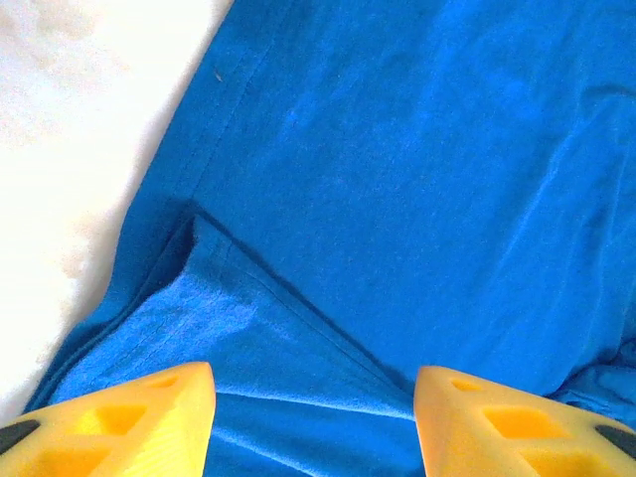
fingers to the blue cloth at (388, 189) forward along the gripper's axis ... 4.3in.
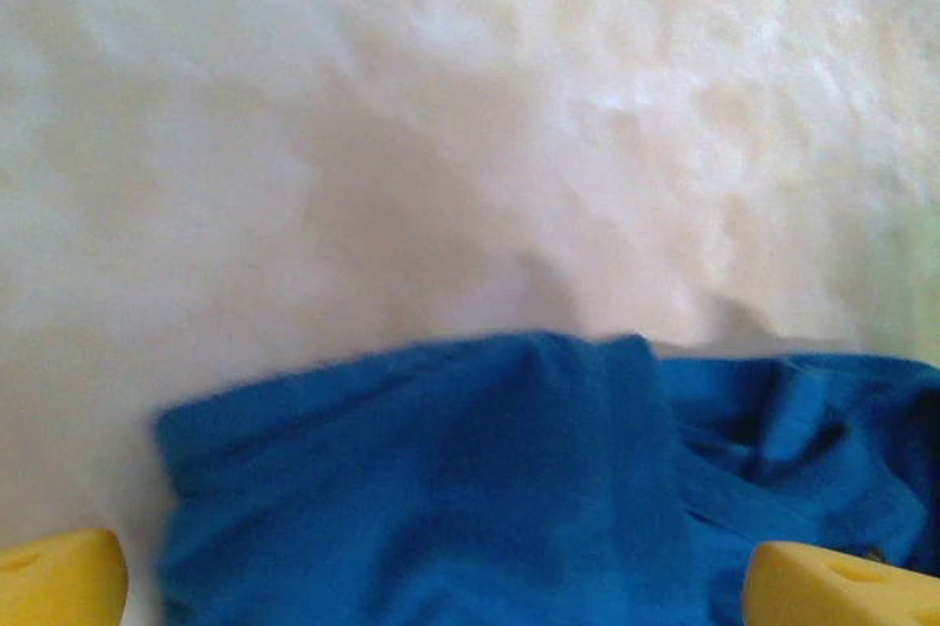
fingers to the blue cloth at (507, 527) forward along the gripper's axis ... 0.6in.
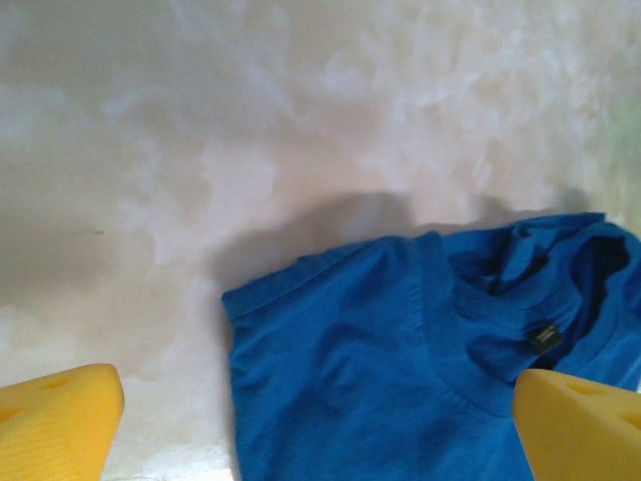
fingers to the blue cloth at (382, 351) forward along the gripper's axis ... 2.1in.
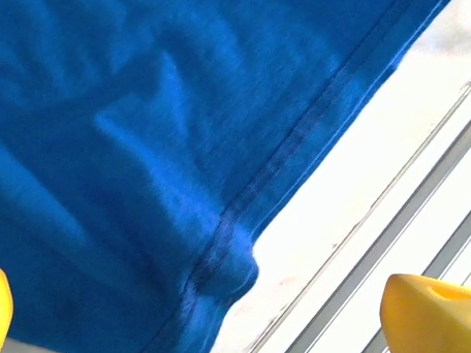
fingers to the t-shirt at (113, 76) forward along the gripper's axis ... 4.2in.
